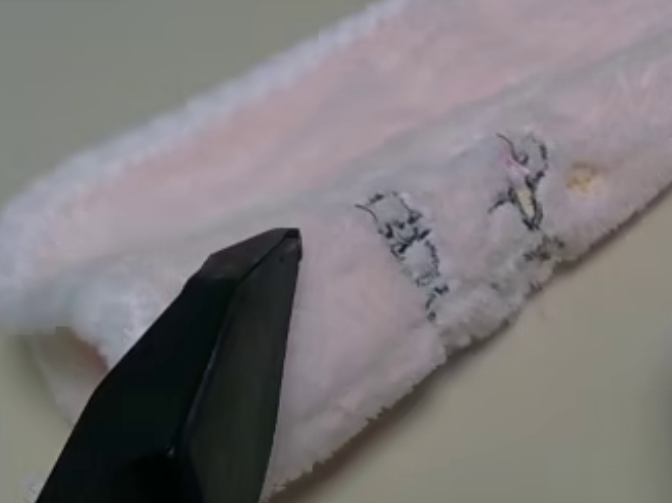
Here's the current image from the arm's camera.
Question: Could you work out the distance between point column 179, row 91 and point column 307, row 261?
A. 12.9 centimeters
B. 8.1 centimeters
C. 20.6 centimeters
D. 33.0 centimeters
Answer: A.

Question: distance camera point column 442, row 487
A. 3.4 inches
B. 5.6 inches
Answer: B.

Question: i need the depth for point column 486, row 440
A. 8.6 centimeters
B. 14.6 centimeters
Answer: B.

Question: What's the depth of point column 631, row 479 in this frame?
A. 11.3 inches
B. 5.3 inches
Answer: B.

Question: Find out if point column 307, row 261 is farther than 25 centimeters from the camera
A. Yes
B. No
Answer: B.

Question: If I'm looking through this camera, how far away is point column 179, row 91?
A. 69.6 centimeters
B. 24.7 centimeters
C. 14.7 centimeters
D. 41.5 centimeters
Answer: B.

